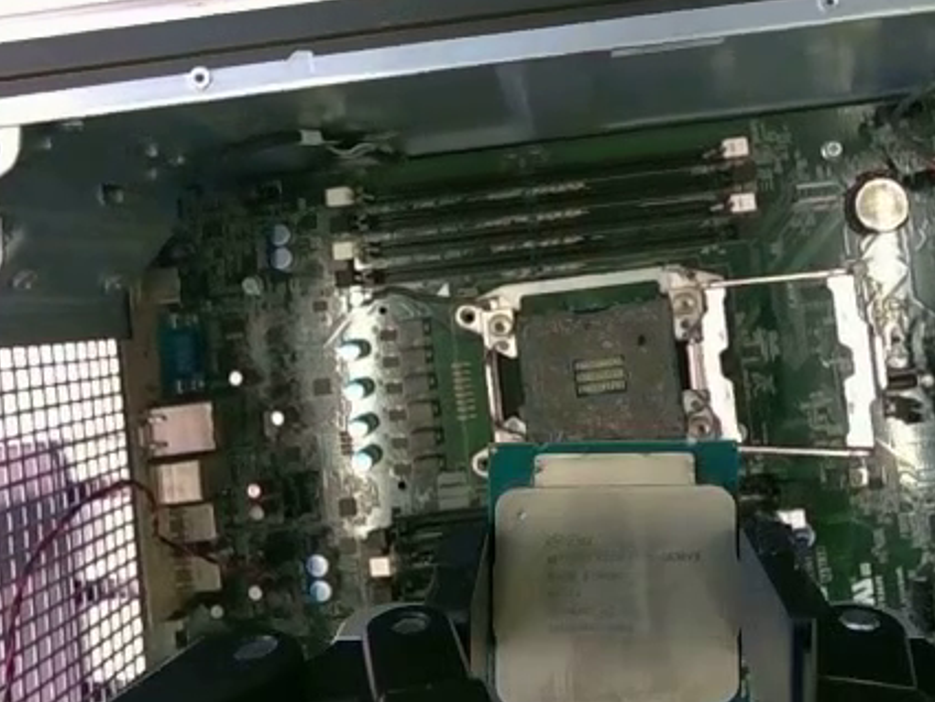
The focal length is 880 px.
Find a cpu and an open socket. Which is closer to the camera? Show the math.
Cpu: at (614, 588), depth ~ 15.3 cm
Open socket: at (599, 370), depth ~ 32.8 cm
Compare the depths: 15.3 < 32.8
Closer to the camera: cpu
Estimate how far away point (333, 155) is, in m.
0.321
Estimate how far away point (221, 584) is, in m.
0.315
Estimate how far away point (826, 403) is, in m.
0.328
